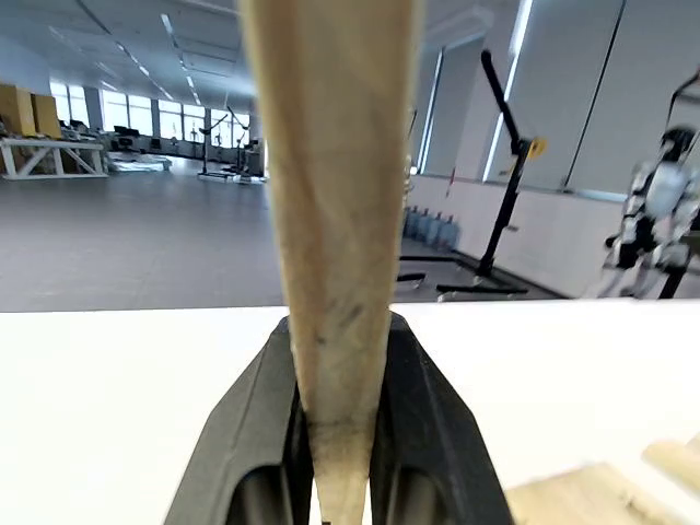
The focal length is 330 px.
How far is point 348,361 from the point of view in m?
0.055

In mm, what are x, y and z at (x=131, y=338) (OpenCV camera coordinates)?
(-251, 59, 385)

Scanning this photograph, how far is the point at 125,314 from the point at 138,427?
213 millimetres

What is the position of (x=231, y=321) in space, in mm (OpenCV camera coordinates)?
(-160, 46, 450)

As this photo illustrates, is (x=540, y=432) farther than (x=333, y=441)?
Yes

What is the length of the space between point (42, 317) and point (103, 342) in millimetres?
103

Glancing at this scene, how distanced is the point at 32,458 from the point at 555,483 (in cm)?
37.9

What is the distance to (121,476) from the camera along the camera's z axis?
232 millimetres

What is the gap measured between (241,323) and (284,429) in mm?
419

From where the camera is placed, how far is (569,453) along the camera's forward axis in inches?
12.01

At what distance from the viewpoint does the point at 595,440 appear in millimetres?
325

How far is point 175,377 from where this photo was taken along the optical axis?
0.334m

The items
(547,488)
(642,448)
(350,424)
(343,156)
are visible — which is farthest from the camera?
(642,448)

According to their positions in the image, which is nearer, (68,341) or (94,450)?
(94,450)

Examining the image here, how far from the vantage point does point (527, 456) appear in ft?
0.972

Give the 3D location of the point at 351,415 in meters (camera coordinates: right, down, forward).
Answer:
(0.000, 0.024, 0.062)

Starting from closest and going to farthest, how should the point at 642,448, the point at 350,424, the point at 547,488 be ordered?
1. the point at 350,424
2. the point at 547,488
3. the point at 642,448

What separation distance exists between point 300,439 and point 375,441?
15 millimetres

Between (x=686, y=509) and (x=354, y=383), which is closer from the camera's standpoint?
(x=354, y=383)

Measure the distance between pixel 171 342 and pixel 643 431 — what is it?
20.61 inches

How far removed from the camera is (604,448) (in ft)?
1.035

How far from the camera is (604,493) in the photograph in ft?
0.808

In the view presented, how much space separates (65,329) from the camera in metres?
0.384
